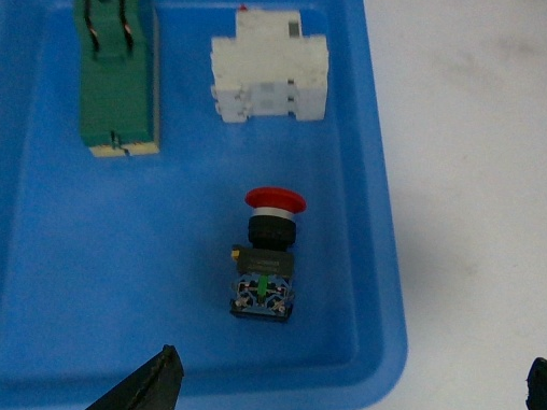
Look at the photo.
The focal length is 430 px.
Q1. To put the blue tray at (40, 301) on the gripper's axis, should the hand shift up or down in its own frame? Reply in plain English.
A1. In gripper coordinates, the vertical direction toward the blue tray at (40, 301) is down.

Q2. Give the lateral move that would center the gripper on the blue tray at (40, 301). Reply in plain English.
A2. In the left-right direction, the blue tray at (40, 301) is displaced from the claw by 17.1 centimetres left.

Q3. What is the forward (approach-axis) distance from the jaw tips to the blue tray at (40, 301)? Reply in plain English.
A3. The fingertips would draw level with the blue tray at (40, 301) after a forward move of 13.4 centimetres.

